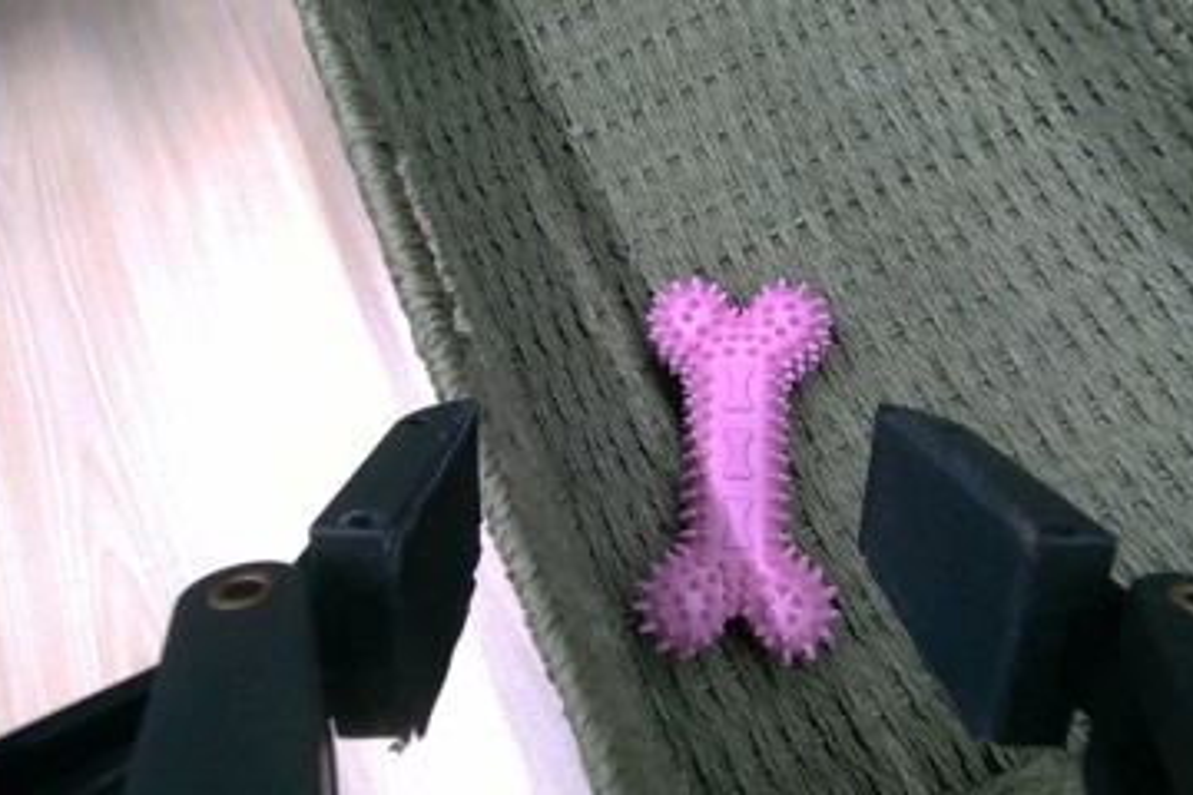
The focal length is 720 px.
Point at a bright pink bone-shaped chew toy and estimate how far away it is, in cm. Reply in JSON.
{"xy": [734, 571], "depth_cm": 20.6}
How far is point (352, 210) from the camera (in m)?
0.29
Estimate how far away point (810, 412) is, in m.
0.24
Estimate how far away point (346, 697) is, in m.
0.07
